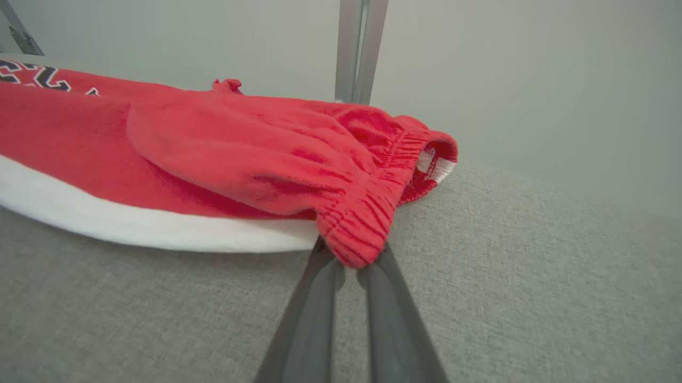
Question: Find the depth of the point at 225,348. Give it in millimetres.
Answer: 115 millimetres

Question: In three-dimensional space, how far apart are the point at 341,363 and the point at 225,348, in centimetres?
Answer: 5.2 centimetres

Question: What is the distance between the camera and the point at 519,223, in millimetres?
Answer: 191 millimetres

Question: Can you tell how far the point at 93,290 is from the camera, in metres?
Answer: 0.125 metres

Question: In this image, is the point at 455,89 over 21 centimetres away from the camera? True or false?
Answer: true

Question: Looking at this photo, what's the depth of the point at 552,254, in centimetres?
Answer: 17.3 centimetres

